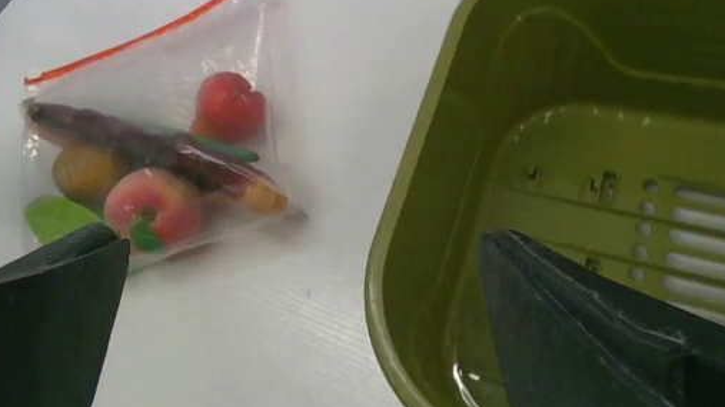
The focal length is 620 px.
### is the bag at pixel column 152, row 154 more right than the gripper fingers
No.

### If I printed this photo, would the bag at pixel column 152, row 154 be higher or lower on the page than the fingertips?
Higher.

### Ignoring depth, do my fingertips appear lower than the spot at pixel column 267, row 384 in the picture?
No.

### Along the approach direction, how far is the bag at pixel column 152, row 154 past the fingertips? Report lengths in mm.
232 mm.

